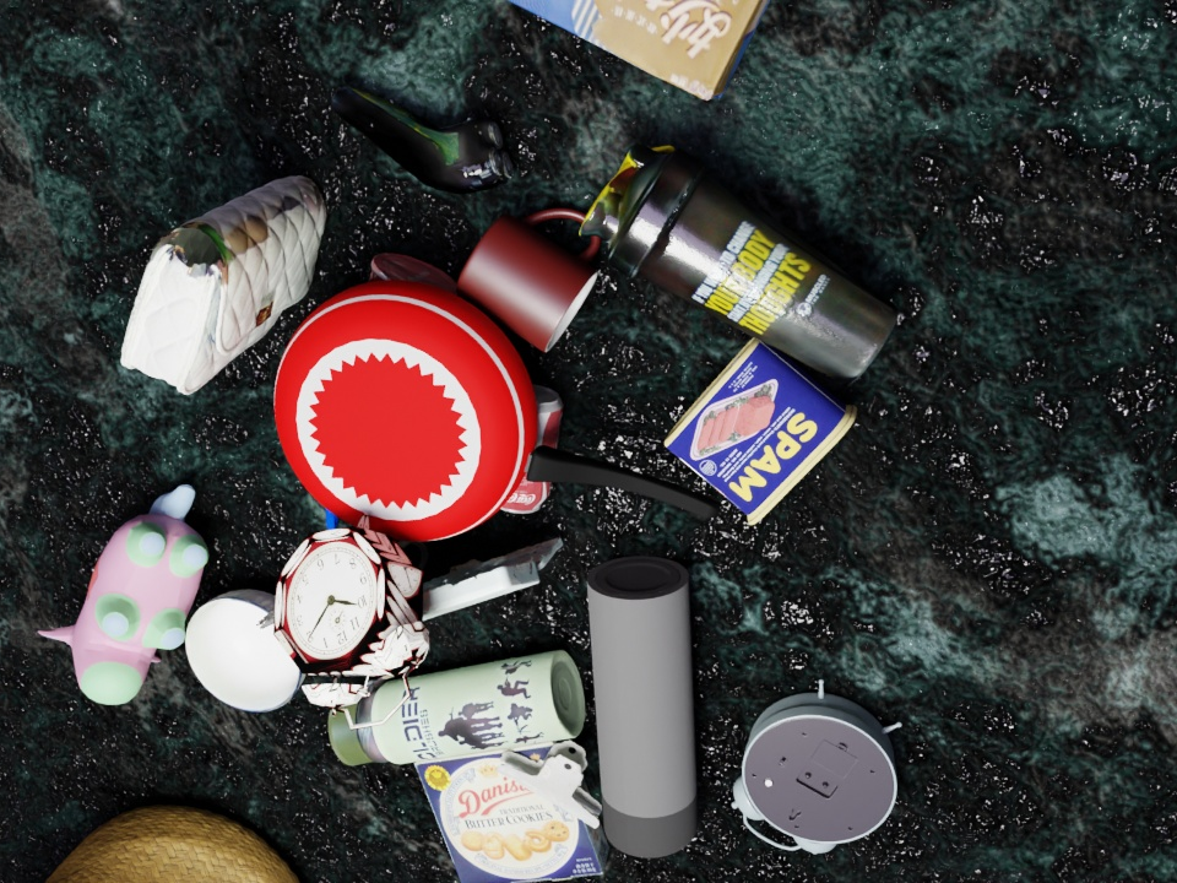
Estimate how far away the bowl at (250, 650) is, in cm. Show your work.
Edges: (222, 593), (265, 712)
Physical span across the line of sight: about 11.8 cm
Span in pixels = sqrt((265 - 222)^2 + (712 - 593)^2) = 127 px
Focal length: about 1130 px
Distance from the camera = focal length * physical span / span in pixels = 1130 * 11.8 / 127 = 105.0 cm
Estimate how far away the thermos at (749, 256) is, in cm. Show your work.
Edges: (608, 181), (866, 370)
Physical span across the line of sight: about 22.7 cm
Span in pixels = sqrt((866 - 608)^2 + (370 - 181)^2) = 320 px
Distance from the camera = focal length * physical span / span in pixels = 1130 * 22.7 / 320 = 80.2 cm
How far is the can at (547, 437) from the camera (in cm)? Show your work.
Edges: (554, 390), (519, 514)
Physical span across the line of sight: about 10.4 cm
Span in pixels = sqrt((554 - 519)^2 + (514 - 390)^2) = 129 px
Distance from the camera = focal length * physical span / span in pixels = 1130 * 10.4 / 129 = 91.1 cm
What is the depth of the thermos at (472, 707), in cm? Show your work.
Edges: (328, 736), (584, 692)
Physical span across the line of sight: about 23.2 cm
Span in pixels = sqrt((584 - 328)^2 + (736 - 692)^2) = 260 px
Distance from the camera = focal length * physical span / span in pixels = 1130 * 23.2 / 260 = 100.8 cm
